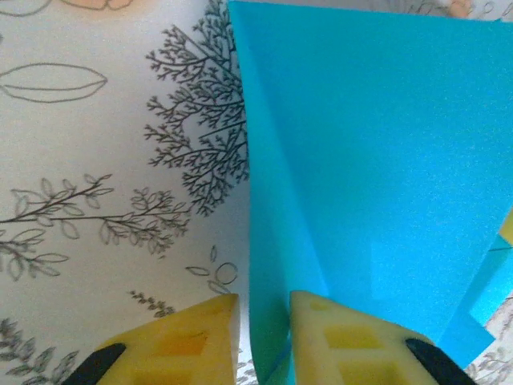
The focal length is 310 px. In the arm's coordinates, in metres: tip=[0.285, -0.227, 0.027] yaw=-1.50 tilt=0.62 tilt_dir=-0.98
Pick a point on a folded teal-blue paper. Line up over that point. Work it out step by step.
Folded teal-blue paper: pixel (376, 153)
Where the gripper would land: (265, 307)
Offset right in the image ≈ 0.043 m
Offset up in the image ≈ 0.045 m
Image right, in the arm's axes = (cos(yaw), sin(yaw)) = (cos(-1.50), sin(-1.50)) = (0.071, -0.997)
Image up, in the arm's axes = (-sin(yaw), cos(yaw)) = (0.997, 0.071)
Move = offset right × image right + offset up × image up = 0.043 × (0.071, -0.997) + 0.045 × (0.997, 0.071) = (0.048, -0.040) m
Goal = tip + move = (0.285, -0.227) + (0.048, -0.040) = (0.333, -0.267) m
Distance to move = √(0.048² + (-0.040)²) = 0.062 m
Lined up before the move (within 0.02 m)? 0.062 ≥ 0.02, so no
